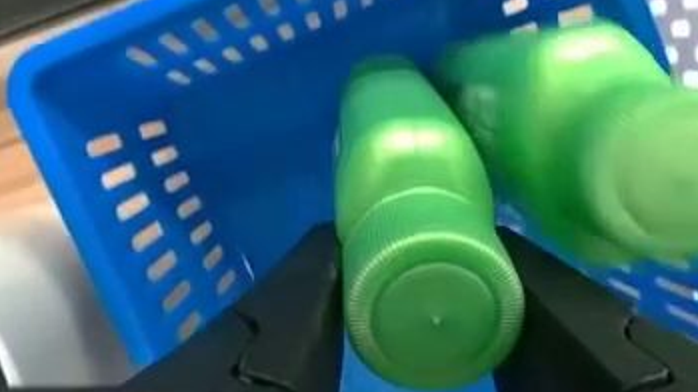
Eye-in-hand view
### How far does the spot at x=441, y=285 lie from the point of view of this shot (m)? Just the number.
0.076

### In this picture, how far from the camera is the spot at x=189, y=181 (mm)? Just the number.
170

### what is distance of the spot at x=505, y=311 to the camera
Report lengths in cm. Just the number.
7.9

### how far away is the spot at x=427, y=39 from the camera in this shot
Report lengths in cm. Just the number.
16.9

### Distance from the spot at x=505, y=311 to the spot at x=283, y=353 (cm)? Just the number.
2.8

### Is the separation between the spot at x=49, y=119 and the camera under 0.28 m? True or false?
True.

